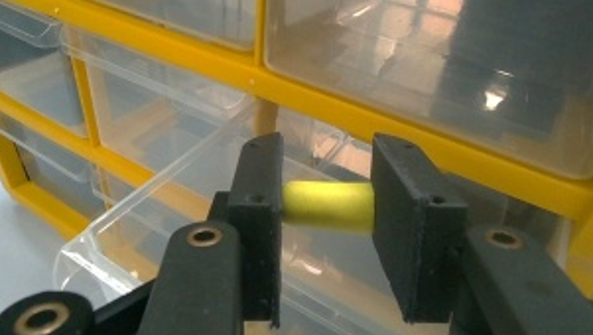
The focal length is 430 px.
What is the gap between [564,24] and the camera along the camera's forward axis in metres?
0.12

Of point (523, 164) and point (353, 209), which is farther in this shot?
point (523, 164)

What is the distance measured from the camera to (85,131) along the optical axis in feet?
0.86

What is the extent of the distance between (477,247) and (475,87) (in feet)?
0.24

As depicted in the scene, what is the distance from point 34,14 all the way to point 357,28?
0.18 metres

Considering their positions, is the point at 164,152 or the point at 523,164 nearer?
the point at 523,164

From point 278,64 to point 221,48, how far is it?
0.097 feet

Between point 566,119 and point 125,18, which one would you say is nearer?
point 566,119

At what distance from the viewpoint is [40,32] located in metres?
0.22

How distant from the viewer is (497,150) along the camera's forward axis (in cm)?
13.9

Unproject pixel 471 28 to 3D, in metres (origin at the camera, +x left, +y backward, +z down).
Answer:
(-0.052, -0.127, -0.042)

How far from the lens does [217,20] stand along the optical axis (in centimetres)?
17.1

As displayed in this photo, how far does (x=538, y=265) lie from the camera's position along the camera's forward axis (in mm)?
66

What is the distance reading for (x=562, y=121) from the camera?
0.425 feet

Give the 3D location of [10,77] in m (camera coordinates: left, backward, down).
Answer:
(0.196, -0.285, -0.061)

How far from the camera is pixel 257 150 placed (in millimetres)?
99

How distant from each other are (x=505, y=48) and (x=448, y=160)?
38 mm
